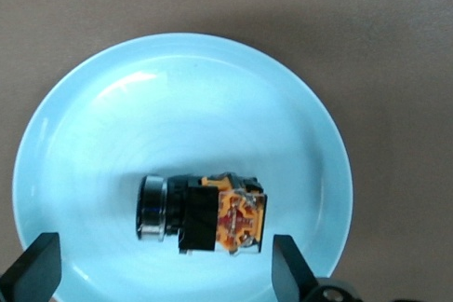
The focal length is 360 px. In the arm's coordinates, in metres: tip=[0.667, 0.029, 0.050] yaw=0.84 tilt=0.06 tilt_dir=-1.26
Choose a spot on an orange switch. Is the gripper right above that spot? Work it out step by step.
Orange switch: pixel (205, 212)
Going straight down, the gripper lands at: (170, 232)
Gap right in the image ≈ 0.018 m
Gap up in the image ≈ 0.011 m
Image right, in the arm's axes = (cos(yaw), sin(yaw)) = (cos(0.84), sin(0.84)) = (0.667, 0.745)
Image up, in the arm's axes = (-sin(yaw), cos(yaw)) = (-0.745, 0.667)
Move = gap right × image right + gap up × image up = 0.018 × (0.667, 0.745) + 0.011 × (-0.745, 0.667) = (0.004, 0.021) m
New position = tip + move = (0.667, 0.029) + (0.004, 0.021) = (0.671, 0.050) m
Length of the move = √(0.004² + 0.021²) = 0.021 m
Lined up (within 0.02 m)? 0.021 ≥ 0.02, so no
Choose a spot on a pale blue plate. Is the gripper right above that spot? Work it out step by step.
Pale blue plate: pixel (166, 86)
Going straight down, the gripper lands at: (170, 232)
Gap right in the image ≈ -0.001 m
Gap up in the image ≈ 0.074 m
Image right, in the arm's axes = (cos(yaw), sin(yaw)) = (cos(0.84), sin(0.84)) = (0.667, 0.745)
Image up, in the arm's axes = (-sin(yaw), cos(yaw)) = (-0.745, 0.667)
Move = gap right × image right + gap up × image up = -0.001 × (0.667, 0.745) + 0.074 × (-0.745, 0.667) = (-0.056, 0.049) m
New position = tip + move = (0.667, 0.029) + (-0.056, 0.049) = (0.611, 0.078) m
Length of the move = √((-0.056)² + 0.049²) = 0.074 m
Lined up (within 0.02 m)? 0.074 ≥ 0.02, so no
